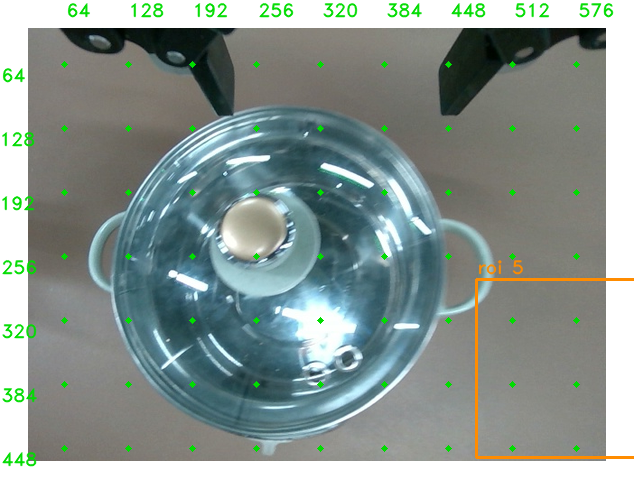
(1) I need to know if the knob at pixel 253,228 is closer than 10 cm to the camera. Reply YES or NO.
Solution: NO
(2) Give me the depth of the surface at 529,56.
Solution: 10.3 cm
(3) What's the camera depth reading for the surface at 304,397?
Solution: 24.4 cm
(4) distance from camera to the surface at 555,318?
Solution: 34.7 cm
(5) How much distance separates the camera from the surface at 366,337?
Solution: 26.0 cm
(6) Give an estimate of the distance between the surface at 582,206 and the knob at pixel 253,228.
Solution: 36.9 cm
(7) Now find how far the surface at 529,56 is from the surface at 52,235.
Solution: 51.1 cm
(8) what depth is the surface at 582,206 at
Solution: 37.3 cm
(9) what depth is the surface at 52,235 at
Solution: 43.1 cm
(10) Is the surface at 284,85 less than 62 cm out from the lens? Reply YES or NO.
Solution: YES
